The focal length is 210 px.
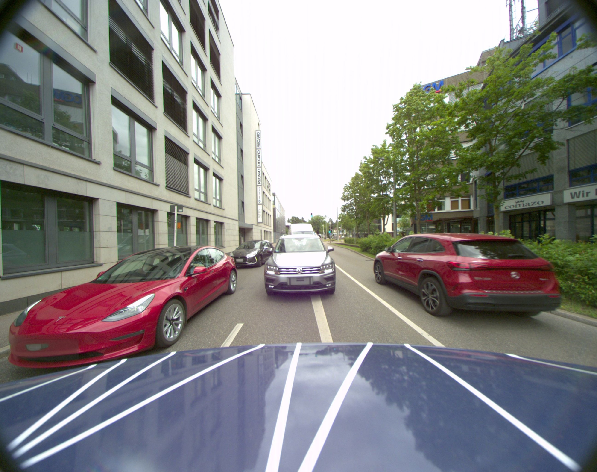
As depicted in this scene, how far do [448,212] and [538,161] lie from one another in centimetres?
1389

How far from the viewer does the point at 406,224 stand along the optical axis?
52008 mm

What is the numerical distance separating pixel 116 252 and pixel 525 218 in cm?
2990

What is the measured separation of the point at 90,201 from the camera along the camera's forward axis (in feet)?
20.2

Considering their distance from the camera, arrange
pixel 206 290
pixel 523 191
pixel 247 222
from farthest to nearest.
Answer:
pixel 247 222 > pixel 523 191 > pixel 206 290

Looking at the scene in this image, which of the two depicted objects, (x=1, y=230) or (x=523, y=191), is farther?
(x=523, y=191)

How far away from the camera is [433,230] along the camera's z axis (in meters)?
28.3

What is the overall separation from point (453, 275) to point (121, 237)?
9.82m

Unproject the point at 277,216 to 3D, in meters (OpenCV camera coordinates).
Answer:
(-6.08, -6.08, 58.59)

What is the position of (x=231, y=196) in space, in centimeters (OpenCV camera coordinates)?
(-618, -382, 1893)

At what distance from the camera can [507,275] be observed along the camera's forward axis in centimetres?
270

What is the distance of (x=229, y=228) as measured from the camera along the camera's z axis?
18084 millimetres

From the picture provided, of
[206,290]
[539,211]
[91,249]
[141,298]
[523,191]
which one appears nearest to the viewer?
[141,298]

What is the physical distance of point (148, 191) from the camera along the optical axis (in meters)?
8.56

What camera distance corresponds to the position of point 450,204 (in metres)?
26.9

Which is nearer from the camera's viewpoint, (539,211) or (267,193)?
(539,211)

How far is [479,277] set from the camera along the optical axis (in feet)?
9.83

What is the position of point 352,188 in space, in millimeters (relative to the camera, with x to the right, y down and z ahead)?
(10080, -9594, 40091)

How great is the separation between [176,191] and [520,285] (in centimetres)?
1251

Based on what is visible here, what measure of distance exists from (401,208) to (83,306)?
24.5 metres

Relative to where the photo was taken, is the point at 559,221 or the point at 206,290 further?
the point at 559,221

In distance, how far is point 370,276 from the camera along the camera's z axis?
28.3 feet

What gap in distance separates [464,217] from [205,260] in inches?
1021
